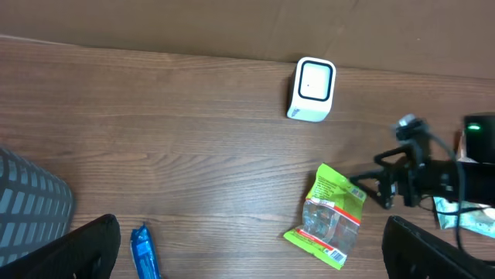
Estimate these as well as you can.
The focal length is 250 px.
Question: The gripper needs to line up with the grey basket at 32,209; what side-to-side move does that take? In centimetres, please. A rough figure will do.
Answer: left by 28

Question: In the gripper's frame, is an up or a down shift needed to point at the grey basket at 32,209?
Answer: down

